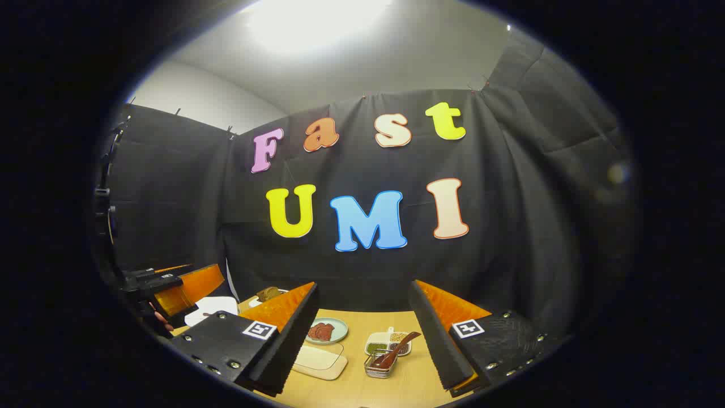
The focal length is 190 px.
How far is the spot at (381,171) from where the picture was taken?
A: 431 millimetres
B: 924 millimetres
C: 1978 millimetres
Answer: B
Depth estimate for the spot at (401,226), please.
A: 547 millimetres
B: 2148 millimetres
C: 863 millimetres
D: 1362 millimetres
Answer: C
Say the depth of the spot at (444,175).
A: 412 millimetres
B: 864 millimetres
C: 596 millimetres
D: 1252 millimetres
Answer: B
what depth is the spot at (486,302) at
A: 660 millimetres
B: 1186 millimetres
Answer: A
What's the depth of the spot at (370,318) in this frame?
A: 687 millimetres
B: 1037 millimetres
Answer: A
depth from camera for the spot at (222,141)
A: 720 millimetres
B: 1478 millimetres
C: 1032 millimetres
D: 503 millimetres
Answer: C
